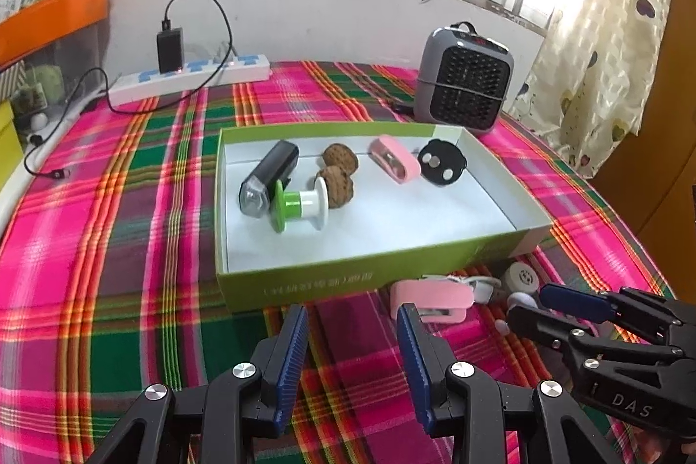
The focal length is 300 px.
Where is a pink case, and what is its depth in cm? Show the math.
Location: (395, 160)
Endpoints: (383, 170), (405, 149)
Apparent size = sqrt((405 - 383)**2 + (170 - 149)**2) = 30 px
Actual size ~ 2.7 cm
Distance = focal length * actual size / apparent size = 300 * 2.7 / 30 = 27.0 cm
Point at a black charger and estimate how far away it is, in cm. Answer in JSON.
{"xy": [170, 50], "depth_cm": 31.3}
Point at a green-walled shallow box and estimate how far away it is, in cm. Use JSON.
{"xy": [352, 282], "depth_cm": 16.3}
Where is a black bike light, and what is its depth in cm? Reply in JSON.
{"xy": [269, 177], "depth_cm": 19.4}
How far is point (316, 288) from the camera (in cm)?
15.6
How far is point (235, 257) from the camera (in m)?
0.18
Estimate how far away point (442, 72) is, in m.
0.29
